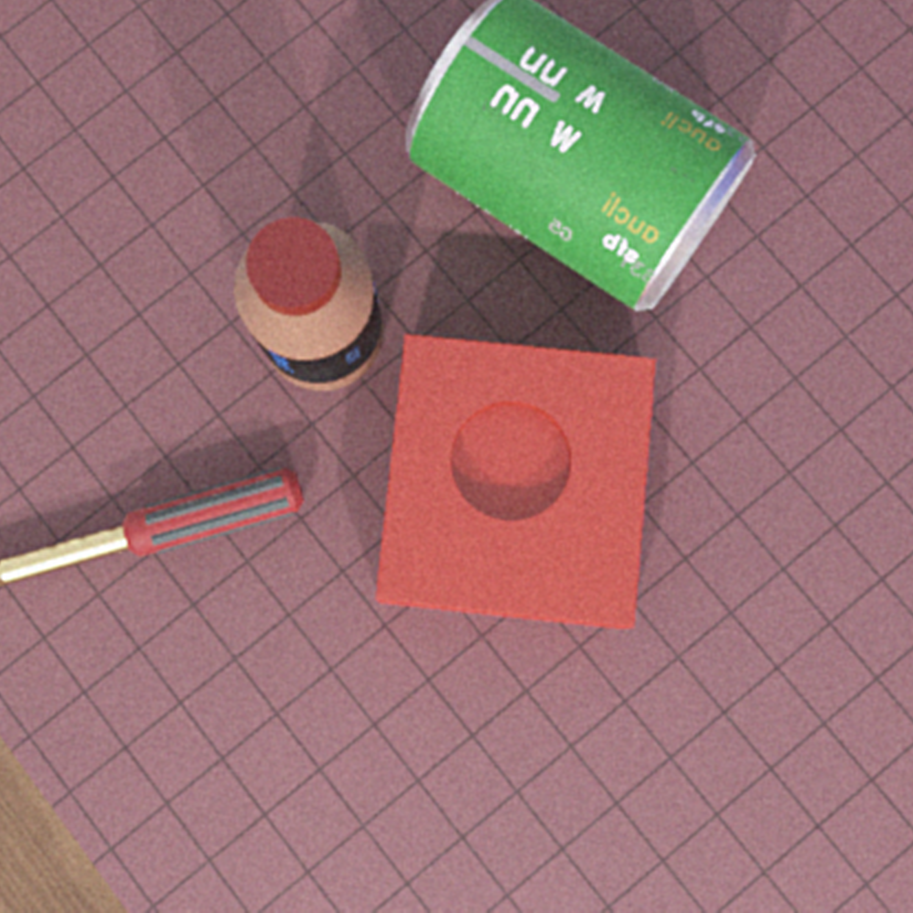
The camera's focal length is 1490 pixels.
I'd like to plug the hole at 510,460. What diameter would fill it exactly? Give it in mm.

44 mm

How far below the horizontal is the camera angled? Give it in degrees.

82°

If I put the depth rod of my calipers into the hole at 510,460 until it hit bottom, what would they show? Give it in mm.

10 mm

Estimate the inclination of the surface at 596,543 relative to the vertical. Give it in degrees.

90°

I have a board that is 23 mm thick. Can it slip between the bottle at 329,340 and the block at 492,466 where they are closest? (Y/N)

N

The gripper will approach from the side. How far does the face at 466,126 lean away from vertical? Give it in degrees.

49°

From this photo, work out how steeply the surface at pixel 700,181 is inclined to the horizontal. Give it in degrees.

4°

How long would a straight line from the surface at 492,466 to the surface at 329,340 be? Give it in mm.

83 mm

